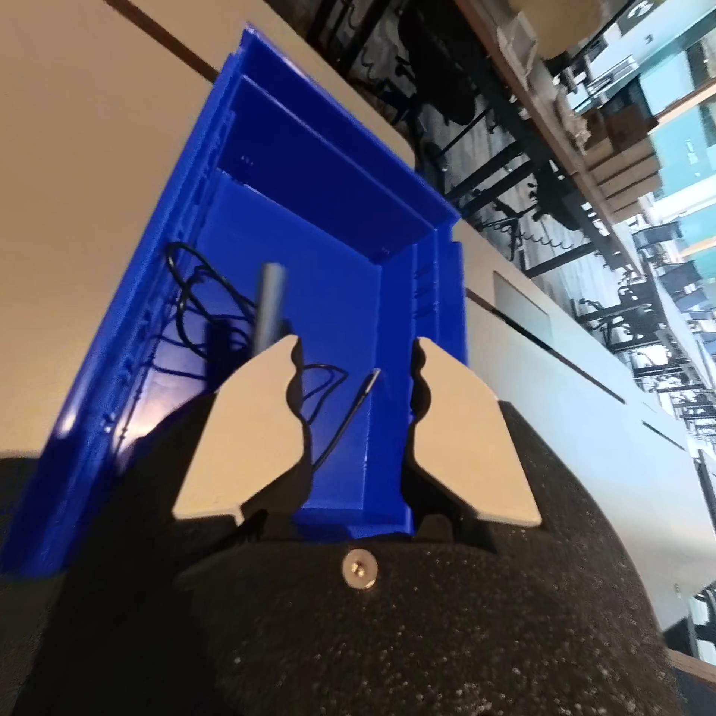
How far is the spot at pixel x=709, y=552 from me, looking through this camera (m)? 1.319
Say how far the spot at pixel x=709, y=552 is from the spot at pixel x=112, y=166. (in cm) 227.1
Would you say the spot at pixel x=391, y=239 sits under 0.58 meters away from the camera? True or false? True.
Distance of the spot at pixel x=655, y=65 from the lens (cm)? 443.8
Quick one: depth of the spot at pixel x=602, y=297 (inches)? 173.4
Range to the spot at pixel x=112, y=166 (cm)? 21.0
